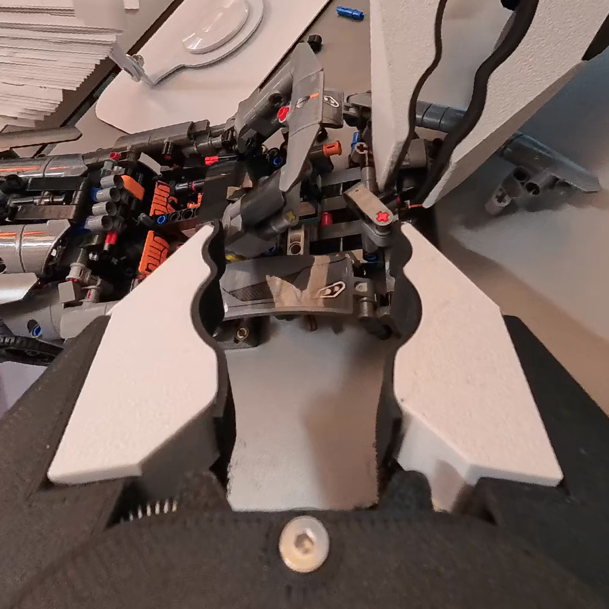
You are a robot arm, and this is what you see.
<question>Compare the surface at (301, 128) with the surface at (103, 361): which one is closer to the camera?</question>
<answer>the surface at (103, 361)</answer>
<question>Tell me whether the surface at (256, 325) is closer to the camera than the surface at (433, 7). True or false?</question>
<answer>false</answer>
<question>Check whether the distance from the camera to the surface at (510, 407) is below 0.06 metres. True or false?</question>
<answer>false</answer>
